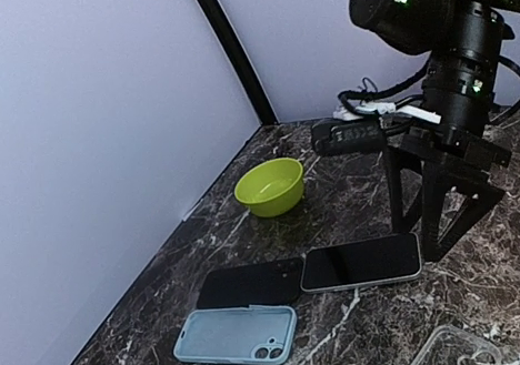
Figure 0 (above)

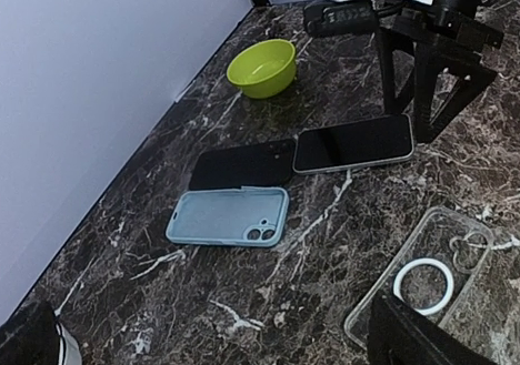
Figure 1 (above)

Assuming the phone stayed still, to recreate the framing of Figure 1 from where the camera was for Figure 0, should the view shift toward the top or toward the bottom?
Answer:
toward the bottom
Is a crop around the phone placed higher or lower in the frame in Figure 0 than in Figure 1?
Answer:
lower
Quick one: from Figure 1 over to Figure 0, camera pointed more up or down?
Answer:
up
